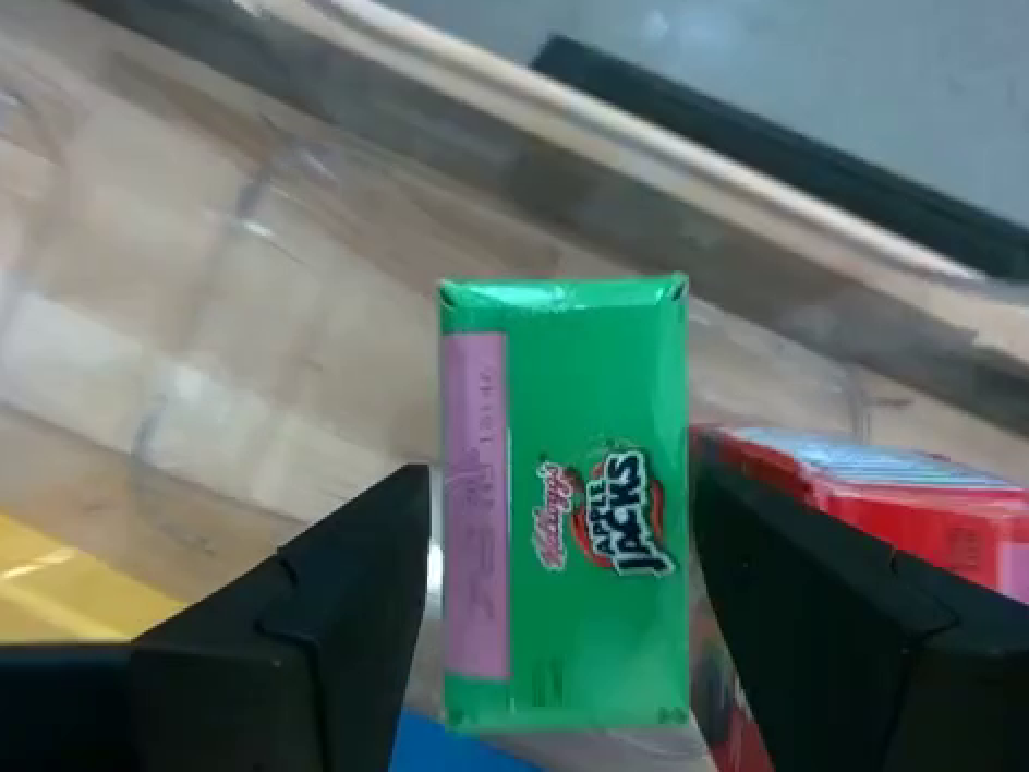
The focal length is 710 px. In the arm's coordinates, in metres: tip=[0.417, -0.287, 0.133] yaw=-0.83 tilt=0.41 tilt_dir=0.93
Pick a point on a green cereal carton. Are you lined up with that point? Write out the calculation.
Green cereal carton: pixel (565, 397)
Going straight down, the gripper lands at: (577, 505)
Offset right in the image ≈ -0.001 m
Offset up in the image ≈ 0.016 m
Image right, in the arm's axes = (cos(yaw), sin(yaw)) = (cos(-0.83), sin(-0.83)) = (0.675, -0.738)
Image up, in the arm's axes = (-sin(yaw), cos(yaw)) = (0.738, 0.675)
Move = offset right · image right + offset up · image up = -0.001 · (0.675, -0.738) + 0.016 · (0.738, 0.675) = (0.011, 0.012) m
New position = tip + move = (0.417, -0.287) + (0.011, 0.012) = (0.428, -0.275) m
Length of the move = √(0.011² + 0.012²) = 0.016 m
Lined up (within 0.02 m)? 0.016 < 0.02, so yes
